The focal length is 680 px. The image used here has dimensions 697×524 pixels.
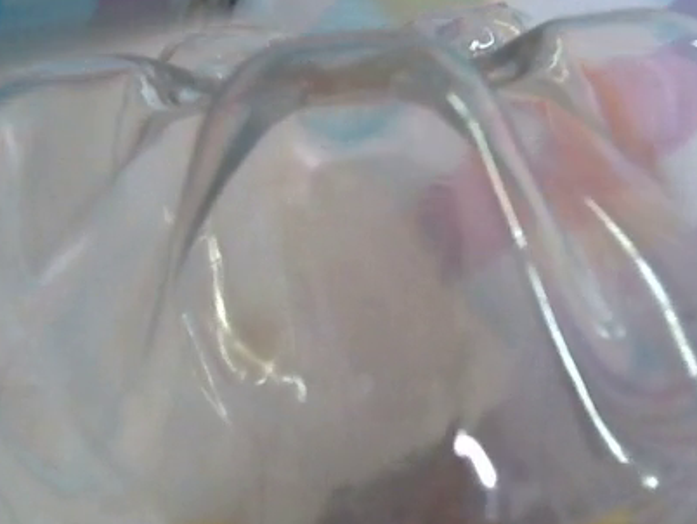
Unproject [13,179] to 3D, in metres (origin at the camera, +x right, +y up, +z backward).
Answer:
(-0.174, 0.042, -0.373)

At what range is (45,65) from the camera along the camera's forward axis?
45.0 centimetres

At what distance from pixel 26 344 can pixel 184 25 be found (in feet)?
1.06

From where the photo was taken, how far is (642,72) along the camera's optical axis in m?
0.45

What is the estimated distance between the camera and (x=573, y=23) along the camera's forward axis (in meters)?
0.49

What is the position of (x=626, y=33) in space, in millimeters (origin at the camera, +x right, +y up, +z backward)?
(193, 158, -467)

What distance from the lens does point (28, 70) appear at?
0.44 m

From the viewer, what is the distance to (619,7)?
47.8cm

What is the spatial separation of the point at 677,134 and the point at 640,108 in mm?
33

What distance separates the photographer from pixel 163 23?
55.3cm

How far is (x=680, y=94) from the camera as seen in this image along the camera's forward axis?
0.45m

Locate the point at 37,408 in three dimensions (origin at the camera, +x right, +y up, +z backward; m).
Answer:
(-0.147, -0.070, -0.331)

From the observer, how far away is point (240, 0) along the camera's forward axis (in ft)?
2.06

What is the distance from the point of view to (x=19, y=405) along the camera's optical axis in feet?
1.09
